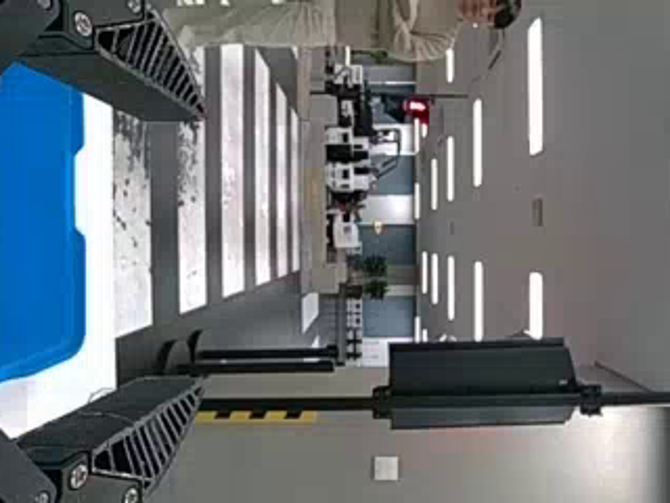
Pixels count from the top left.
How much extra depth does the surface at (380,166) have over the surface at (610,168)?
Roughly 22.2 feet.
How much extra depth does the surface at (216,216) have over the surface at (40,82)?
Roughly 8.9 feet.
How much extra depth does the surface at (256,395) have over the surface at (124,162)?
Roughly 1.5 feet.
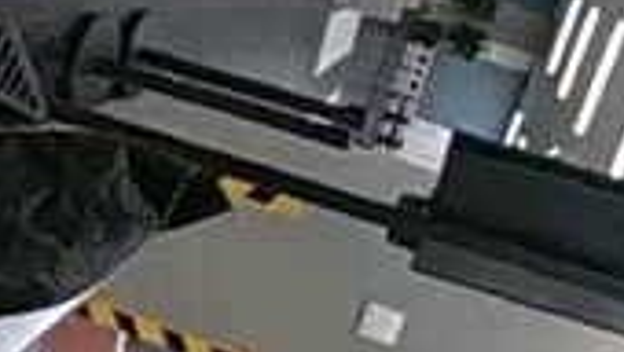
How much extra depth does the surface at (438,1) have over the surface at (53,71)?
Roughly 24.6 feet.
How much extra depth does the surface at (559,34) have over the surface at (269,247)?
Roughly 23.9 feet.
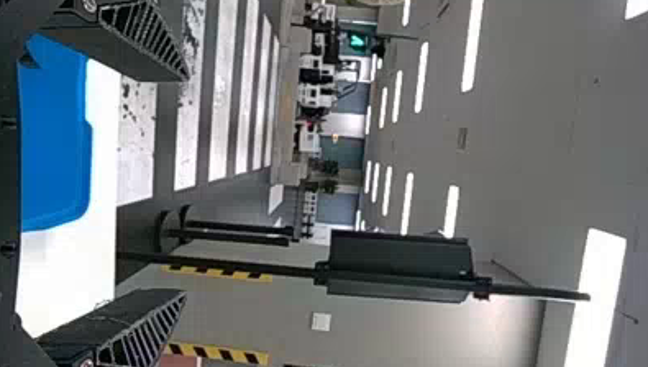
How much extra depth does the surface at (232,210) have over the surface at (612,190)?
Roughly 6.7 feet.
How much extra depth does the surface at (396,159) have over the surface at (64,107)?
Roughly 23.2 feet.
